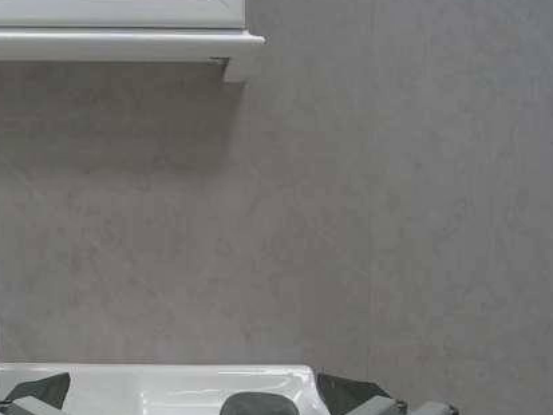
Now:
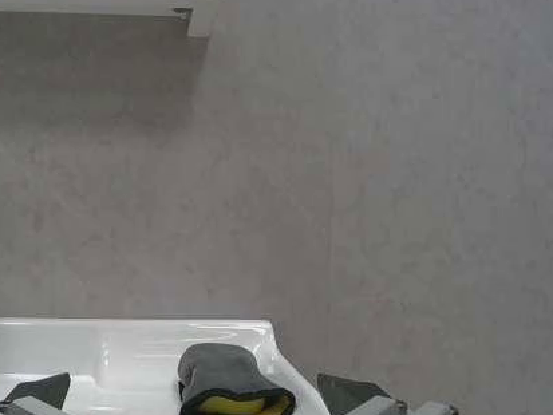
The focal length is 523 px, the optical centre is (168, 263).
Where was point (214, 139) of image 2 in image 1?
[251, 183]
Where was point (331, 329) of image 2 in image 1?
[372, 374]
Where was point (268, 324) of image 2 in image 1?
[308, 369]
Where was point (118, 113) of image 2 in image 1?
[154, 158]
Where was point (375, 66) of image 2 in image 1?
[413, 106]
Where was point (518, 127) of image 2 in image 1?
out of view
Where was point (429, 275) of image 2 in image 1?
[473, 317]
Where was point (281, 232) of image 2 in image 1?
[320, 275]
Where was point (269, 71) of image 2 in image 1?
[306, 114]
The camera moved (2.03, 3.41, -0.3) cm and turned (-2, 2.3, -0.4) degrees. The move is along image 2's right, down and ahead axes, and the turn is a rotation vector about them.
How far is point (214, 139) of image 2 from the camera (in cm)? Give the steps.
Match in image 1: (251, 183)
Lens distortion: small
Without the rotation = (251, 183) rotated by (2, -2.3, 0.4) degrees = (231, 165)
Parallax in y = 165 - 139 = 26 px
Pixels from centre = 165 - 263 = -98 px
Depth = (focal length * move down - pixels from centre * move ahead) / parallax = (523 * 3.41 - (-98) * (-0.3)) / 26 = (1783.43 - 29.4) / 26 = 1754.03 / 26 = 67.5 cm
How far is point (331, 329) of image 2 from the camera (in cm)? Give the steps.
Match in image 1: (372, 374)
Lens distortion: small
Without the rotation = (372, 374) rotated by (2, -2.3, 0.4) degrees = (346, 355)
Parallax in y = 355 - 329 = 26 px
Pixels from centre = 355 - 263 = 92 px
Depth = (focal length * move down - pixels from centre * move ahead) / parallax = (523 * 3.41 - 92 * (-0.3)) / 26 = (1783.43 - (-27.6)) / 26 = 1811.03 / 26 = 69.7 cm
